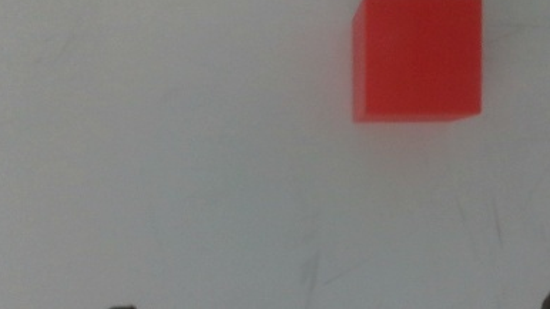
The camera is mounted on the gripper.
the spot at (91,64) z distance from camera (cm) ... 31
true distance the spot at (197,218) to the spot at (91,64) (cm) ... 9
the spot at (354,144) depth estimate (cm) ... 31
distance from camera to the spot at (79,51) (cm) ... 31
